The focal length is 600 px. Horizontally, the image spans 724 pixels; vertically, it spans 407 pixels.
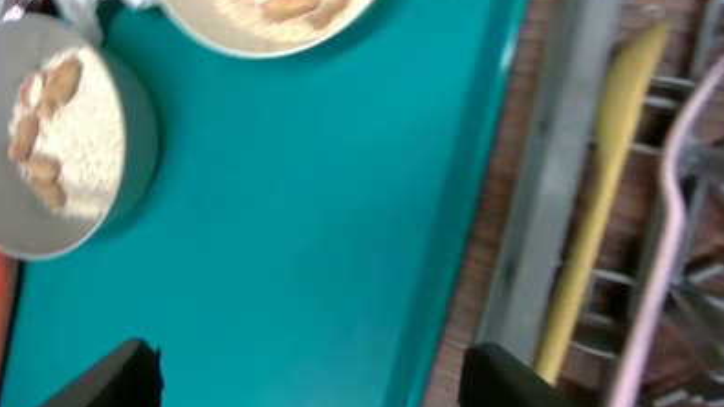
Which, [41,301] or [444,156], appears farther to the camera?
[41,301]

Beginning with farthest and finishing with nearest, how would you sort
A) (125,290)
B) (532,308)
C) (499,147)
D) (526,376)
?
1. (125,290)
2. (499,147)
3. (532,308)
4. (526,376)

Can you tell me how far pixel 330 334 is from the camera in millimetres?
298

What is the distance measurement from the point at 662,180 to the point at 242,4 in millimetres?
188

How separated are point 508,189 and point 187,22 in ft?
0.52

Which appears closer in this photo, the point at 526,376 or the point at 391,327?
the point at 526,376

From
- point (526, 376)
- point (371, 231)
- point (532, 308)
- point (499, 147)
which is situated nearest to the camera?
point (526, 376)

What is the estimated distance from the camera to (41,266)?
339 mm

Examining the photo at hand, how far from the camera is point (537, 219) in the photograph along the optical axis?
6.79 inches

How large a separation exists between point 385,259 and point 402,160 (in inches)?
1.87

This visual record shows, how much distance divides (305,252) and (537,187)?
0.485 feet

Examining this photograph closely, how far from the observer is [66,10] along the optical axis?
0.29m

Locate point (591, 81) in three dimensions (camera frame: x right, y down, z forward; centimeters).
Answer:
(6.1, -3.3, 16.3)

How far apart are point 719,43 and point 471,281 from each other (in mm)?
136

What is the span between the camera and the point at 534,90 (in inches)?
10.11

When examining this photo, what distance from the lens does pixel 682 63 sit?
9.65 inches

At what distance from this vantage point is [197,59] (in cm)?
29.5

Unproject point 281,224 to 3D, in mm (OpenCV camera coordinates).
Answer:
(-41, 10, 297)

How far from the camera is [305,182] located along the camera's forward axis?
0.29 metres

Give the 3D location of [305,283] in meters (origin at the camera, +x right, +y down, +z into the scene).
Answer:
(-0.029, 0.039, 0.298)

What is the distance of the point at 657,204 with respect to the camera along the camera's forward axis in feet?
0.79

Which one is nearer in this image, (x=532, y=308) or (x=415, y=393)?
(x=532, y=308)

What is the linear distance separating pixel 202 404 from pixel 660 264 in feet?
0.76
